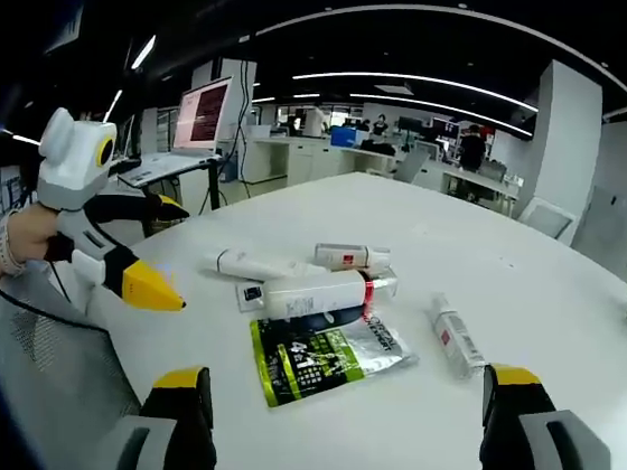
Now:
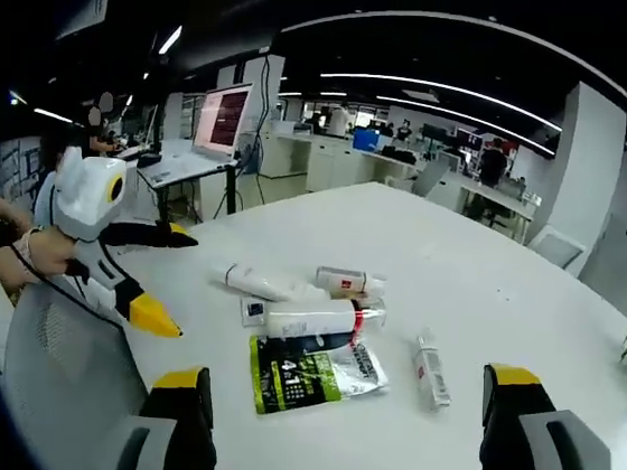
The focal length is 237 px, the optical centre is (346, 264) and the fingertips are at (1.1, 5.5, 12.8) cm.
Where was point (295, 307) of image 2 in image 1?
[297, 283]
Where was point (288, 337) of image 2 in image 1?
[293, 317]
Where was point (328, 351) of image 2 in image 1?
[341, 327]
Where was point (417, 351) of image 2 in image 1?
[436, 317]
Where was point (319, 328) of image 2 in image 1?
[327, 304]
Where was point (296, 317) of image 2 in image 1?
[300, 292]
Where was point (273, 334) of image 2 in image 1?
[276, 314]
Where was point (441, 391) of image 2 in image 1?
[473, 352]
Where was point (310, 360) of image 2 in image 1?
[322, 339]
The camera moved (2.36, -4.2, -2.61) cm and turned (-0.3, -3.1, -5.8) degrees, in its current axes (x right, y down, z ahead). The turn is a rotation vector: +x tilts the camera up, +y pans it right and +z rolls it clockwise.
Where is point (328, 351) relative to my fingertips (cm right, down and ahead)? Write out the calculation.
In image 1: (341, 327)
Lens distortion: too large to triangulate
Estimated depth ≈ 29.0 cm
Right of the camera ≈ -2.3 cm
Down from the camera ≈ 11.3 cm
From the fingertips = (right, down, depth) - fingertips = (-2.3, 11.3, 29.0) - (1.1, 5.5, 12.8) = (-3.4, 5.8, 16.2) cm
Would closing now pinch that exact spot? no
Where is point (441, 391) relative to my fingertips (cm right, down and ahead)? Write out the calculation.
In image 1: (473, 352)
Lens distortion: significant, but it mostly cancels in the depth
With the camera's turn undone = (473, 352) rotated by (0.3, 3.1, 5.8) degrees = (480, 367)
Shift in x = 480 - 441 = 39 px
Pixels from centre = 480 - 346 = 134 px
Depth = (focal length · move right - pixels from centre · move ahead) / shift = (237 · 2.36 - 134 · (-2.61)) / 39 = (559.32 - (-349.74)) / 39 = 909.06 / 39 = 23.3 cm
Right of the camera ≈ 11.1 cm
Down from the camera ≈ 14.8 cm
From the fingertips = (right, down, depth) - fingertips = (11.1, 14.8, 23.3) - (1.1, 5.5, 12.8) = (10.0, 9.3, 10.5) cm
Would closing now pinch that exact spot? no
